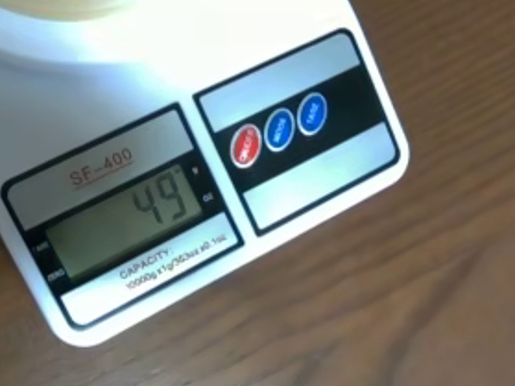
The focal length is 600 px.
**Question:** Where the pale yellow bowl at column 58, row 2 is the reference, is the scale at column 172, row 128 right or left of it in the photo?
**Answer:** Right

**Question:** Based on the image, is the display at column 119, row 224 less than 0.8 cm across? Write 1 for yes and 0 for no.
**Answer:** 0

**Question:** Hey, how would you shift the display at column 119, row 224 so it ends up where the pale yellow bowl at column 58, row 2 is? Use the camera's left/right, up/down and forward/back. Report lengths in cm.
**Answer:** 1.2 cm to the left, then 5.9 cm up, then 3.9 cm back

